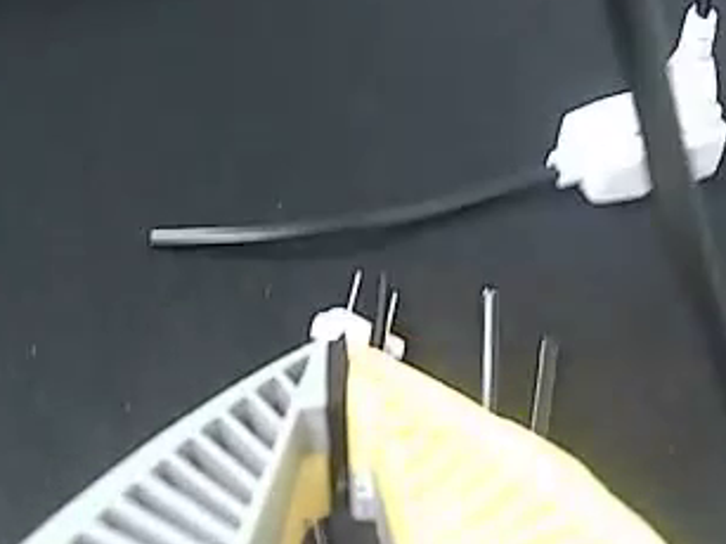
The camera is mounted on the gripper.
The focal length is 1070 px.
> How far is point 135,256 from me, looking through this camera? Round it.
about 31 centimeters
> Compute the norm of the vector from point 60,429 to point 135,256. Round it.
about 6 centimeters
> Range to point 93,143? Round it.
about 34 centimeters
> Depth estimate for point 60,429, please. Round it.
about 27 centimeters
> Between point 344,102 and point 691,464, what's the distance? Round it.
about 16 centimeters
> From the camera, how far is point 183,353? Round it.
about 29 centimeters
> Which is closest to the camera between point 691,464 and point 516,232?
point 691,464
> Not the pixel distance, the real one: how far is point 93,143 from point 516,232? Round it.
about 14 centimeters
